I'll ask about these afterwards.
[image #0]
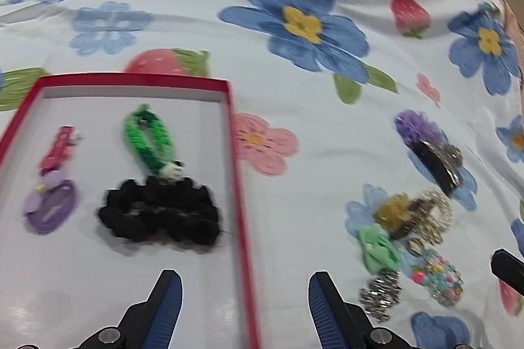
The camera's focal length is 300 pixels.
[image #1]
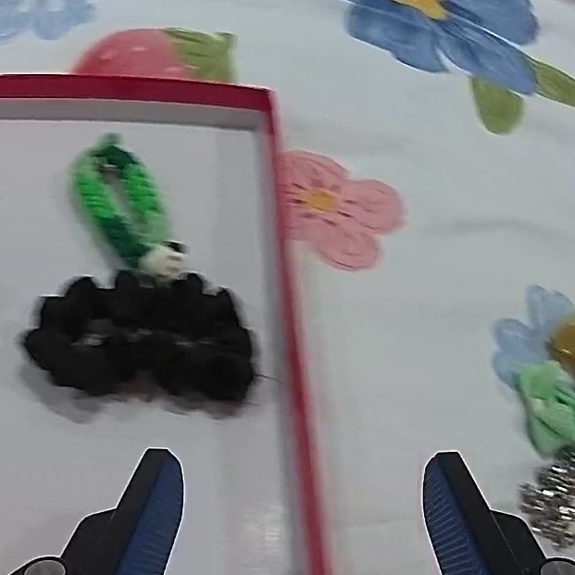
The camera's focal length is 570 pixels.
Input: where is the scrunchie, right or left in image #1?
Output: left
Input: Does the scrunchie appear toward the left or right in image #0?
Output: left
